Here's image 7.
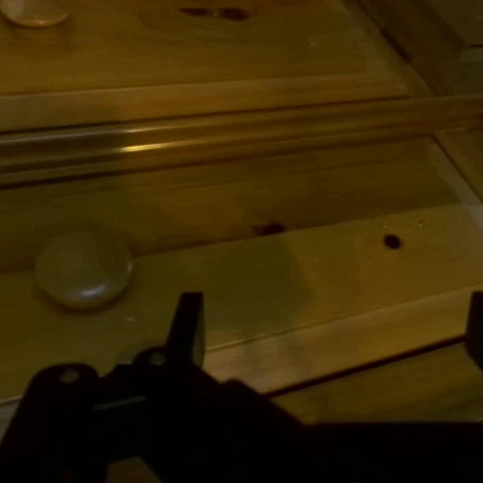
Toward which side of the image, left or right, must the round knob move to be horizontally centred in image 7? right
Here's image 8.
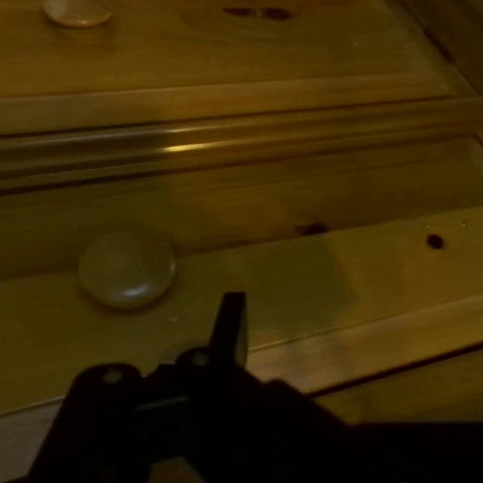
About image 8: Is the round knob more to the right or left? left
